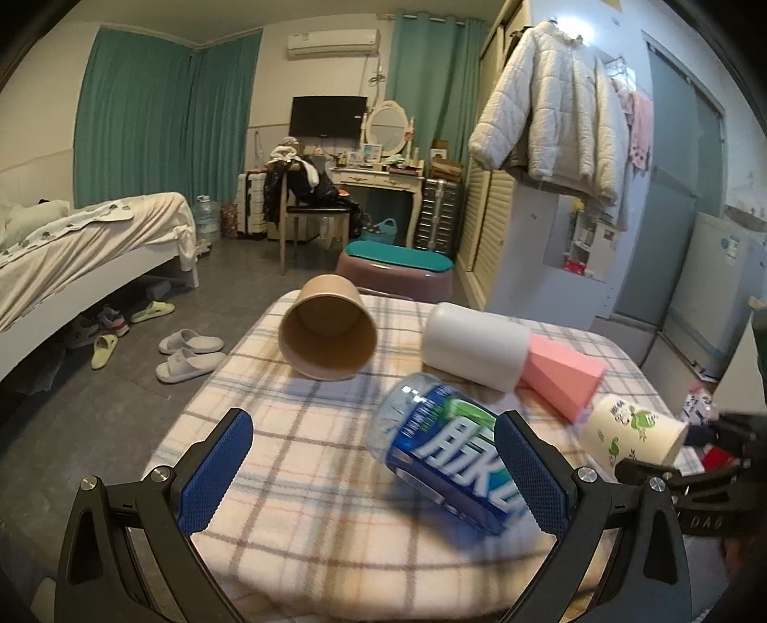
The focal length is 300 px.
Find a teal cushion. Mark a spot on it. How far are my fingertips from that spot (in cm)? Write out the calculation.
Where the fingertips would meet: at (372, 404), depth ≈ 13.1 cm
Teal cushion: at (427, 260), depth ≈ 82.2 cm
Ahead = object depth − fingertip depth = 82.2 − 13.1 = 69.1 cm
Right of the fingertips ≈ 15.7 cm
Down from the fingertips ≈ -22.9 cm
Total distance = √(ahead² + right² + down²) = √(69.1² + 15.7² + (-22.9)²) = 74.5 cm
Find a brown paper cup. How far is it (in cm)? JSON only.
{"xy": [329, 336], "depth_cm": 32.8}
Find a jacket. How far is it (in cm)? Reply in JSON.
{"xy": [576, 156], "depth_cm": 74.9}
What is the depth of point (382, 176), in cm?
210.7
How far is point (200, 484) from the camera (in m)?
0.06
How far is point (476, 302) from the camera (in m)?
1.57
